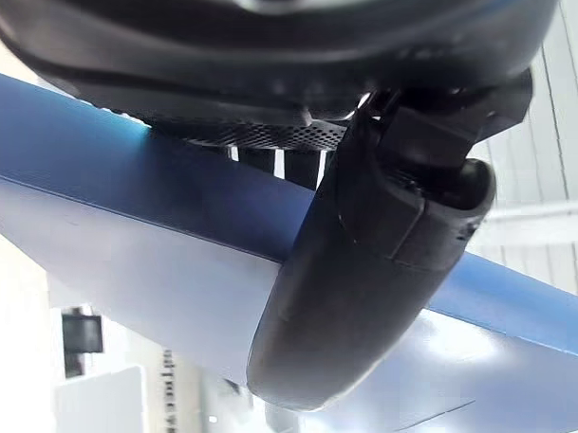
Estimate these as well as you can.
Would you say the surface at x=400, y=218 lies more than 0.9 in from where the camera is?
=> Yes.
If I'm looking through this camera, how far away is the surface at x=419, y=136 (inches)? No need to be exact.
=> Looks like 2 in.
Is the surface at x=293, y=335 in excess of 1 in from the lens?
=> Yes.
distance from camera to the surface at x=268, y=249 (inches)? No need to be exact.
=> About 4 in from the camera.
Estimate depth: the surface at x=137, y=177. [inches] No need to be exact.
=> It's about 4 in away.
